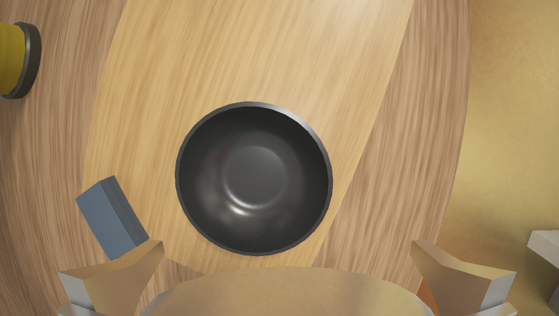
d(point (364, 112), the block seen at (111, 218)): 0.219 metres
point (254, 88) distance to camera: 0.189 metres
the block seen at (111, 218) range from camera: 0.190 metres
